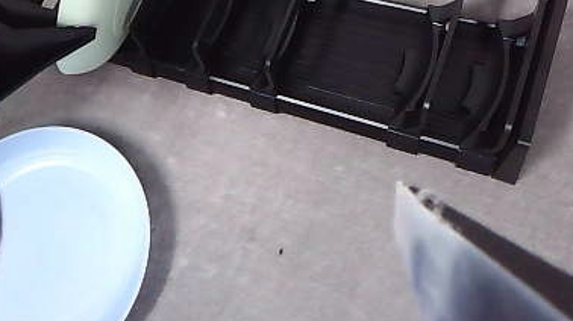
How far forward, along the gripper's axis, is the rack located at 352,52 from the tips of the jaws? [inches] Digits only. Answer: 15.9
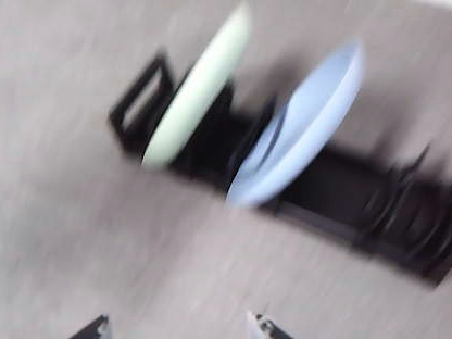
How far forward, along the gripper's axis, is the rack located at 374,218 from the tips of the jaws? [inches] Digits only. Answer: 15.1
